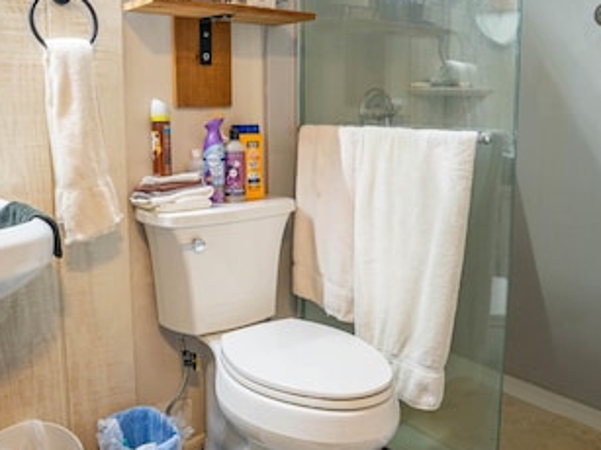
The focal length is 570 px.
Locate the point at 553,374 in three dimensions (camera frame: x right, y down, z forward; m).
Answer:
(0.91, 0.53, 2.17)

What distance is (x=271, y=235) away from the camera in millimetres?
1583

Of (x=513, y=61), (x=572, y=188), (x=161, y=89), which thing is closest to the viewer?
(x=513, y=61)

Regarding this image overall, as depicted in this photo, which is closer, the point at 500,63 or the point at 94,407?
the point at 500,63

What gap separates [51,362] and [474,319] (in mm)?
1065

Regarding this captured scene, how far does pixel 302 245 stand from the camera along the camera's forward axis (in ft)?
5.63

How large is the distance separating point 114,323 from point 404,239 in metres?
0.80

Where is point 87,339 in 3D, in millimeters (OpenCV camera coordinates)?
(-564, 297, 1498)

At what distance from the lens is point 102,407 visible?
1555 millimetres

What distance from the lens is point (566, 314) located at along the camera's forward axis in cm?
213

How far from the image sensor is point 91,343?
1.51 meters

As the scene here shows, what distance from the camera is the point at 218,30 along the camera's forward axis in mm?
1585

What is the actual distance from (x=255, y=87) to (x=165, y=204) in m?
0.50

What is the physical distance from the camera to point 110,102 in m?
1.42

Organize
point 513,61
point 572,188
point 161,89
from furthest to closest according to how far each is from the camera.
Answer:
point 572,188, point 161,89, point 513,61

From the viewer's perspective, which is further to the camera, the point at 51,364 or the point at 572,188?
the point at 572,188

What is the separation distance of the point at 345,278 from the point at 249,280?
0.87ft

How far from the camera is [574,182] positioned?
2.06 metres

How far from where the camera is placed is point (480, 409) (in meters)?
1.46

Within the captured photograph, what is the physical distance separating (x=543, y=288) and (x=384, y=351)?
964 millimetres

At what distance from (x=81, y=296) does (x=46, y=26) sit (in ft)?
2.23

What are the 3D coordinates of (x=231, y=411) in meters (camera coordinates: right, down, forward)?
(-0.15, 0.40, 1.26)

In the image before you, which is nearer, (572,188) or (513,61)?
(513,61)
